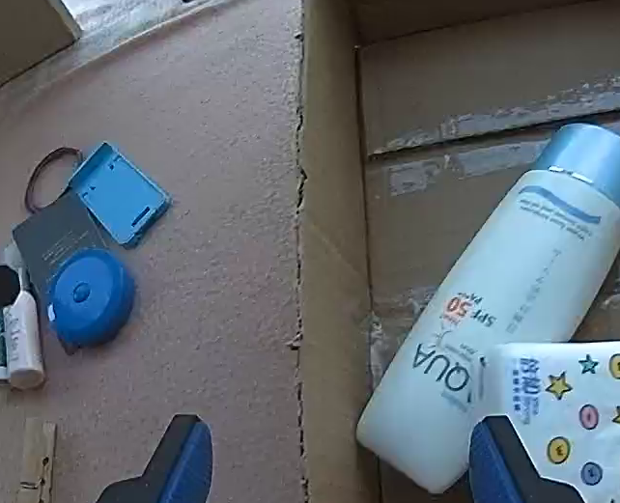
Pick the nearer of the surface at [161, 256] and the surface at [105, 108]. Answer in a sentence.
The surface at [161, 256] is the nearer one.
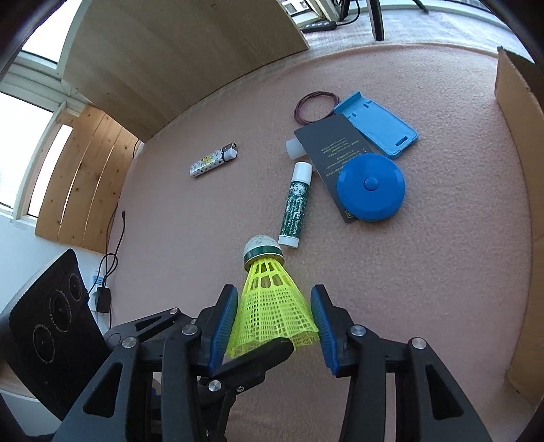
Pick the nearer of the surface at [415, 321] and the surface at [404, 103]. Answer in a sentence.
The surface at [415, 321] is the nearer one.
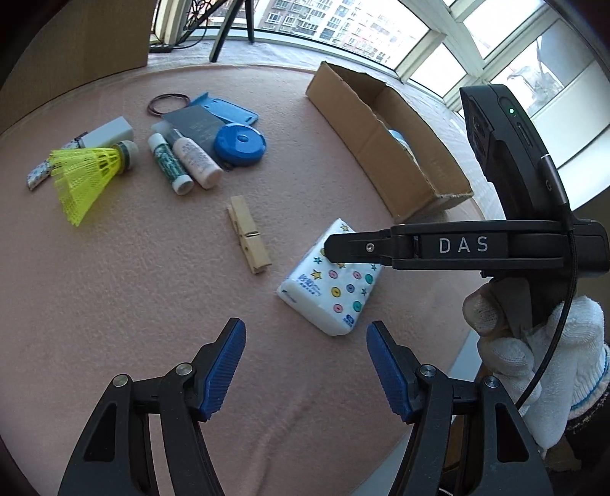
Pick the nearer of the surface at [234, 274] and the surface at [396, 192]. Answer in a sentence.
The surface at [234, 274] is the nearer one.
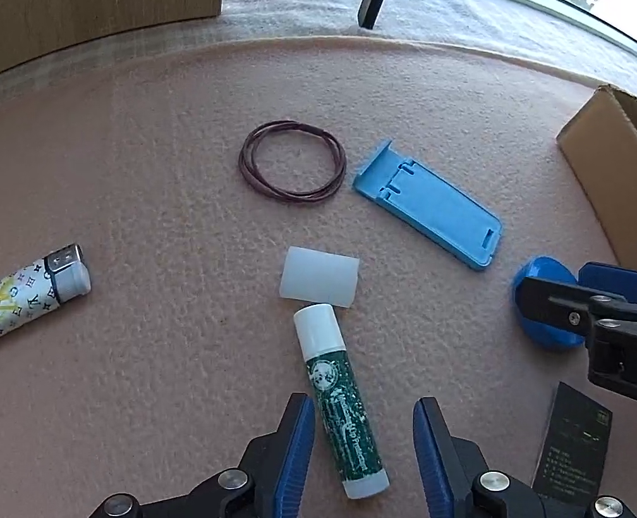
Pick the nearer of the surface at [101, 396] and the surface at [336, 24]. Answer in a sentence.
The surface at [101, 396] is the nearer one.
